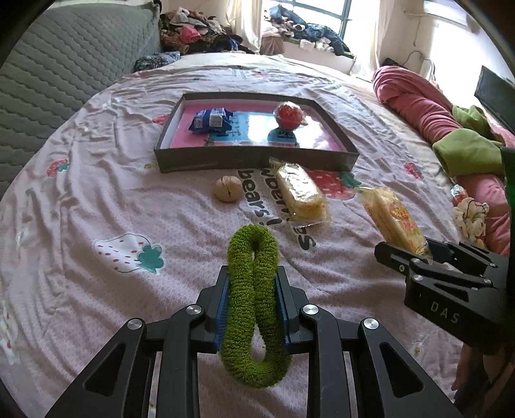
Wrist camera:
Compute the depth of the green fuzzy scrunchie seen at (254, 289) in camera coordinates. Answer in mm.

103

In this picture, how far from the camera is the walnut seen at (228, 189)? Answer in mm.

217

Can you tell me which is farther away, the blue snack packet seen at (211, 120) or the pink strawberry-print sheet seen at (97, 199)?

blue snack packet

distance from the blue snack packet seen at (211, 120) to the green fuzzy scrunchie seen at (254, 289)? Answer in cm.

28.6

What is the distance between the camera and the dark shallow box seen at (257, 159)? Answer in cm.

25.9

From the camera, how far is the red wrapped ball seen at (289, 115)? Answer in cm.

29.3

